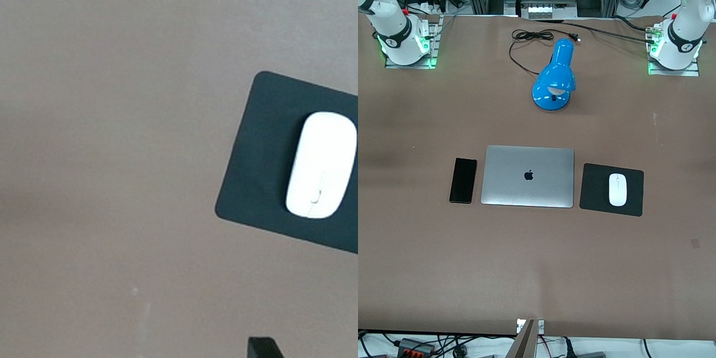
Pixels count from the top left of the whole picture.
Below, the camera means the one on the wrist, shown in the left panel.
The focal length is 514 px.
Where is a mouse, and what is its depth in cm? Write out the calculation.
Position in the image: (321, 164)
Edges: (309, 218), (335, 115)
Span in pixels = sqrt((335 - 309)^2 + (218 - 115)^2) = 106 px
True span: about 11.1 cm
Depth = focal length * true span / span in pixels = 514 * 11.1 / 106 = 53.8 cm
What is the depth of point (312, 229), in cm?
55.4
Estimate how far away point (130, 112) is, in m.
0.53
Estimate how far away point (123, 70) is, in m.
0.53
